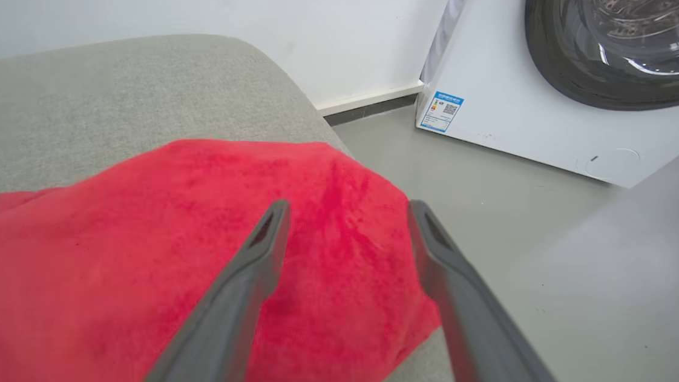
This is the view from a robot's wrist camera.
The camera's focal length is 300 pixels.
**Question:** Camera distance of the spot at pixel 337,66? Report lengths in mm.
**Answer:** 644 mm.

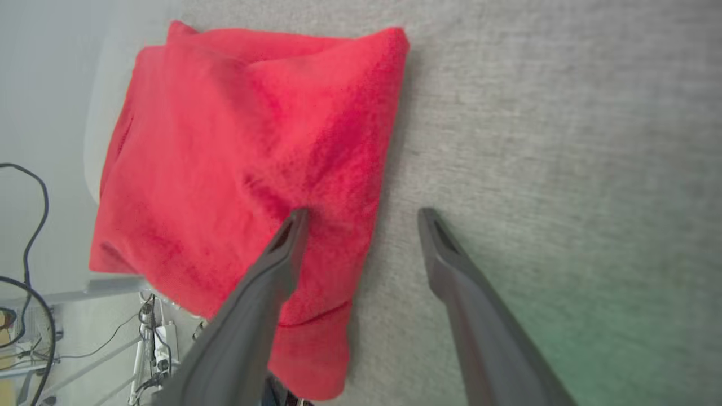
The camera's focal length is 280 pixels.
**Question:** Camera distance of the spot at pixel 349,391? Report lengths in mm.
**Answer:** 125 mm.

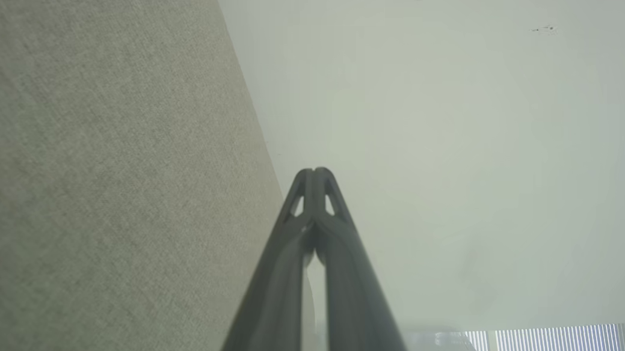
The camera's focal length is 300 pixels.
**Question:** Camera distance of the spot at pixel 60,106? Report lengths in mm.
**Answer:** 145 mm.

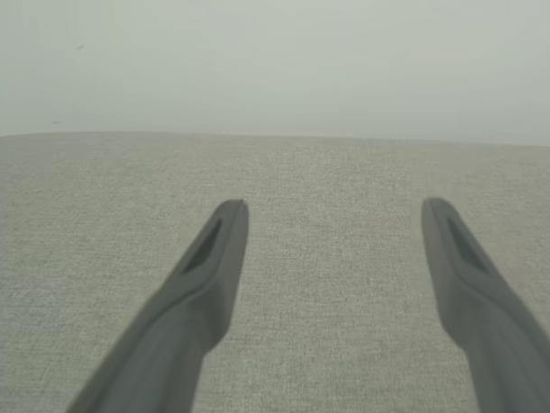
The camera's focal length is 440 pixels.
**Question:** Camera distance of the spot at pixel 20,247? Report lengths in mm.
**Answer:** 323 mm.

